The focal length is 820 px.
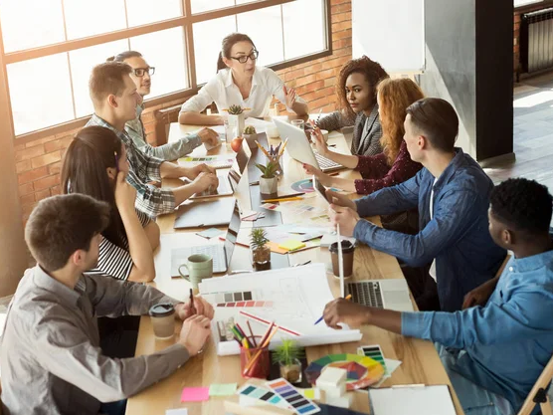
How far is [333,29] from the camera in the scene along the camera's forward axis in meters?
7.55

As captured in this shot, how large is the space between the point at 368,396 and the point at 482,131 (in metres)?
4.87

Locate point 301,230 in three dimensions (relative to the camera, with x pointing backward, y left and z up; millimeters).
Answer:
(-3458, -107, -97)

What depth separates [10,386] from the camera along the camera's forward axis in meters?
2.34

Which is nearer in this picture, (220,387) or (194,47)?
(220,387)

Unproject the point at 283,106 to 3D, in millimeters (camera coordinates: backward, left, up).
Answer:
(-5808, -53, 713)

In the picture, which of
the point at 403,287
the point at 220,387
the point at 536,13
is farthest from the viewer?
the point at 536,13

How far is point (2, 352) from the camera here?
238 centimetres

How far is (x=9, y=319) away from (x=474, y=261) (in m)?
1.75

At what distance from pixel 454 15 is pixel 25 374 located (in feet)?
17.0

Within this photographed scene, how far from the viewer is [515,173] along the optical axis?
6614mm

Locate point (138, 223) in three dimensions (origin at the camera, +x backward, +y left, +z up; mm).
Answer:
(-3068, 515, -60)

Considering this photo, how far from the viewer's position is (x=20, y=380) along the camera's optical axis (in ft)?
7.63

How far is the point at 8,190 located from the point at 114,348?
207 cm

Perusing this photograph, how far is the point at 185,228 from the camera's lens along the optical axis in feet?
11.8

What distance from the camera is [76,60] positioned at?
571 centimetres

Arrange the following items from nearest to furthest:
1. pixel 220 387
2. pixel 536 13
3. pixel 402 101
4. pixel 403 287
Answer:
pixel 220 387, pixel 403 287, pixel 402 101, pixel 536 13

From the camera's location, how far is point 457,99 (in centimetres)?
681

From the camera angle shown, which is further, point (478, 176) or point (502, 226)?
point (478, 176)

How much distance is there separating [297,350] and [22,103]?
367 cm

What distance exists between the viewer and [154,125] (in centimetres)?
633

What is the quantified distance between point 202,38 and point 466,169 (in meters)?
3.91

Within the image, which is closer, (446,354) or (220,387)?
(220,387)
